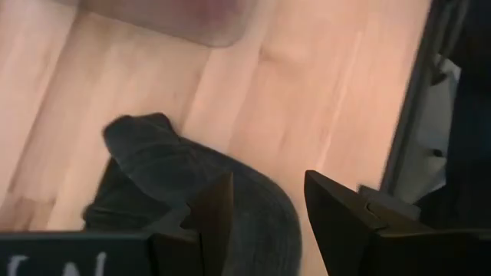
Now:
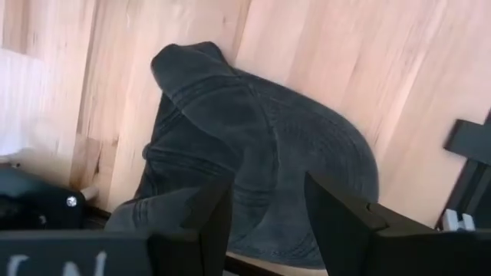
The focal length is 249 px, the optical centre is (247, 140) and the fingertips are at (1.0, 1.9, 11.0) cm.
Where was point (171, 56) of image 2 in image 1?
[123, 125]
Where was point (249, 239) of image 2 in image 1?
out of view
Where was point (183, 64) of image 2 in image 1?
[133, 133]
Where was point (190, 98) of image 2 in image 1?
[137, 164]
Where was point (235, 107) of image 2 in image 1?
[179, 172]
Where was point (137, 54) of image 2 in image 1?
[87, 123]
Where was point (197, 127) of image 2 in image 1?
[141, 190]
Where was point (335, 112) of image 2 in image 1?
[268, 178]
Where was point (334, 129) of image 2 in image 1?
[266, 194]
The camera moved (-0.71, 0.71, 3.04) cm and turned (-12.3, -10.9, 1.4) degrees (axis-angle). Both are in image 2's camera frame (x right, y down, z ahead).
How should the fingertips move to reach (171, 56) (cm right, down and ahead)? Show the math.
Same point in image 1: (123, 125)
Lens distortion: small, but the parallax is too slight for a reliable depth
Depth by eye ≈ 18.0 cm
Right of the camera = (x - centre x) · depth / focal length = (171 - 247) · 18.0 / 249 = -5.5 cm
Down from the camera = (y - centre y) · depth / focal length = (56 - 140) · 18.0 / 249 = -6.1 cm
From the fingertips = (right, down, depth) - fingertips = (-5.5, -6.1, 18.0) - (1.0, 1.9, 11.0) = (-6.5, -8.0, 7.0) cm
Between the fingers? no
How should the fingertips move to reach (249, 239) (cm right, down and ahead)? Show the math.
Same point in image 1: out of view, so can't triangulate
Depth by eye ≈ 19.2 cm
Right of the camera = (x - centre x) · depth / focal length = (249 - 247) · 19.2 / 249 = 0.2 cm
Down from the camera = (y - centre y) · depth / focal length = (239 - 140) · 19.2 / 249 = 7.6 cm
From the fingertips = (right, down, depth) - fingertips = (0.2, 7.6, 19.2) - (1.0, 1.9, 11.0) = (-0.8, 5.7, 8.2) cm
Between the fingers? no
